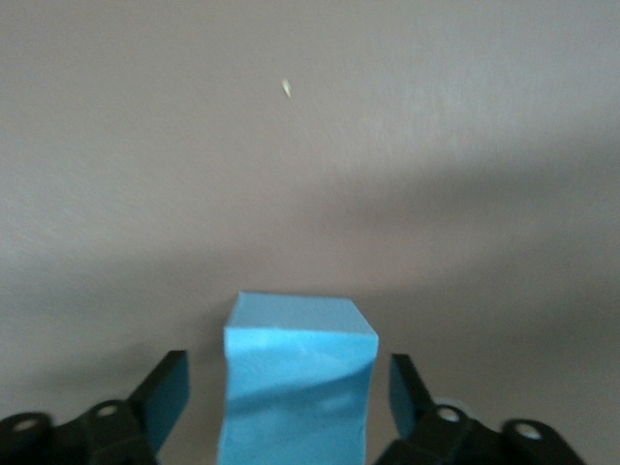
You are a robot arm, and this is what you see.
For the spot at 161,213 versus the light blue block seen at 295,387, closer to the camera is the light blue block seen at 295,387.
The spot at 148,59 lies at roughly 174 mm from the camera.
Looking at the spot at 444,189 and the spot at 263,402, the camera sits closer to the spot at 263,402.
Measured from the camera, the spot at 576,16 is 200 mm away.
